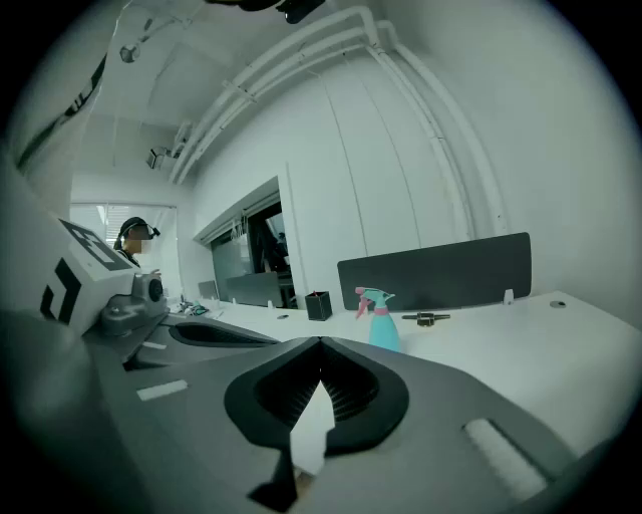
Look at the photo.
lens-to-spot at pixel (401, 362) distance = 6.6 centimeters
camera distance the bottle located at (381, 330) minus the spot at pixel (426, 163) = -34.5 centimeters
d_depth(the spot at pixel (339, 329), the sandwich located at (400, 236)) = not found
